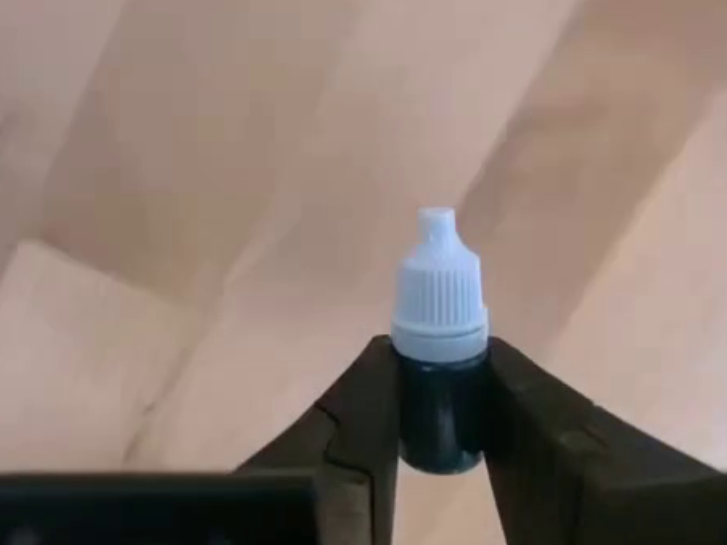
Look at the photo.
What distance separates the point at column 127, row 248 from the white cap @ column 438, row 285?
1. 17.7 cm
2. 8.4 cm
2.
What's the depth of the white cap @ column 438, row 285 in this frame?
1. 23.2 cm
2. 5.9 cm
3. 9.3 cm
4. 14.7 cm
3.
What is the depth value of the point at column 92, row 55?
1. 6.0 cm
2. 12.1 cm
2.
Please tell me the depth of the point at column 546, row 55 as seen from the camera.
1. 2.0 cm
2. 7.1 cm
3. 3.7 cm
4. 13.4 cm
4.
